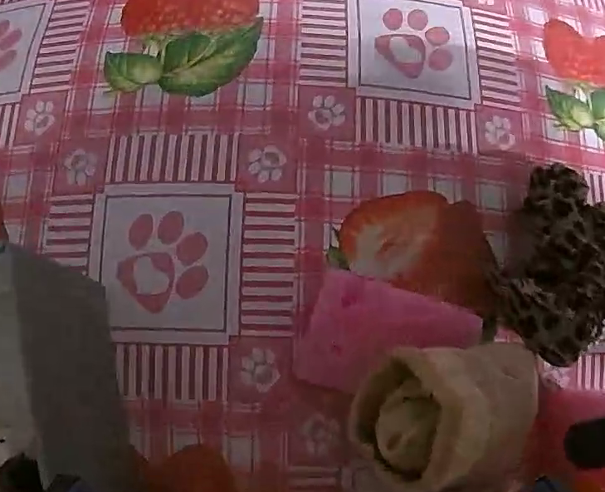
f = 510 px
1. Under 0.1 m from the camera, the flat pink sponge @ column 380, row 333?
Nope.
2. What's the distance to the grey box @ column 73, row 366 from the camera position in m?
0.166 m.
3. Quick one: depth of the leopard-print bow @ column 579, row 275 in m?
0.208 m.
